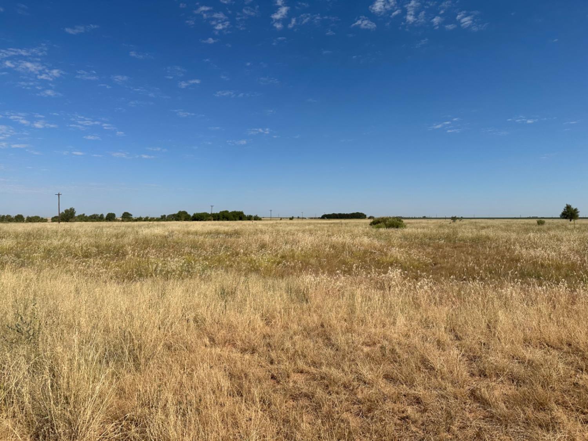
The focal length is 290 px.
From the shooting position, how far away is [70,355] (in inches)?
127

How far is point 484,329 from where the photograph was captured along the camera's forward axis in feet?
15.0

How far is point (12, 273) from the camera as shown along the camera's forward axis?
827 centimetres

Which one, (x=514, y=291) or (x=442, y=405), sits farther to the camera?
(x=514, y=291)

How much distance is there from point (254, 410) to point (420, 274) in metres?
9.19

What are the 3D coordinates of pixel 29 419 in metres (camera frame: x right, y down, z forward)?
(-2.32, 1.75, 2.57)

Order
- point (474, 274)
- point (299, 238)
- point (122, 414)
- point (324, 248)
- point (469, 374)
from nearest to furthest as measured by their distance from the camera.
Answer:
point (122, 414) → point (469, 374) → point (474, 274) → point (324, 248) → point (299, 238)

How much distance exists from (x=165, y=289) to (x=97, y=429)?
4861 mm

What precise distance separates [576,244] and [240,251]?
57.8ft

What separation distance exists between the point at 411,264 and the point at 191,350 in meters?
10.4

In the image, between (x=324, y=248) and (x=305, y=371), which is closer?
(x=305, y=371)

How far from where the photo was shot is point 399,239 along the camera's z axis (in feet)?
70.8

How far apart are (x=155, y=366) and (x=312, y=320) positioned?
257 centimetres

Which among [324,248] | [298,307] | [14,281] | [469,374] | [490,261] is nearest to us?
[469,374]

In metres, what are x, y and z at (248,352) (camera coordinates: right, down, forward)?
(-0.63, 1.85, 4.08)

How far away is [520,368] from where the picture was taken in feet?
11.3

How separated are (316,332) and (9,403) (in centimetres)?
362

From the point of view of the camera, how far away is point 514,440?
8.07ft

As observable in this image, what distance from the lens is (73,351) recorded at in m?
3.40

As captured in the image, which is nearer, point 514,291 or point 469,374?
point 469,374

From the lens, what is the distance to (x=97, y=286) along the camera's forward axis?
7055 mm

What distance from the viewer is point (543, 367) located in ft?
11.1

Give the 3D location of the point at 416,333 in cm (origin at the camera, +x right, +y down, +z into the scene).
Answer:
(191, 177, 455)
